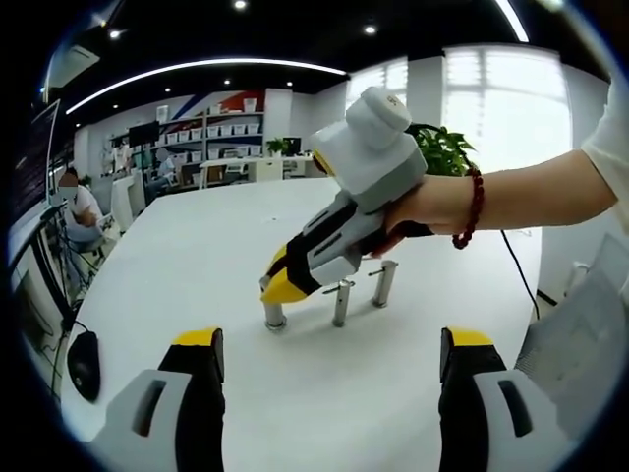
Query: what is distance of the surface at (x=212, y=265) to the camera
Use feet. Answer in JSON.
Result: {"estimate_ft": 1.1}
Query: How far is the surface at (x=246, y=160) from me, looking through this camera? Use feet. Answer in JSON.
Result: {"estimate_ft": 9.6}
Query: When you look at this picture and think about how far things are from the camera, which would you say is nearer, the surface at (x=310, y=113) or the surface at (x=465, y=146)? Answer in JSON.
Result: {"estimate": "surface at (x=465, y=146)"}
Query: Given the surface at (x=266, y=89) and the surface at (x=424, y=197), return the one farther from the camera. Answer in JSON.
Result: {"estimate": "surface at (x=266, y=89)"}
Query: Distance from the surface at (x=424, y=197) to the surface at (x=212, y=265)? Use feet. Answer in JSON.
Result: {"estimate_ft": 1.1}
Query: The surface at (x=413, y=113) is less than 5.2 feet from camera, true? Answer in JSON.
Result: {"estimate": false}
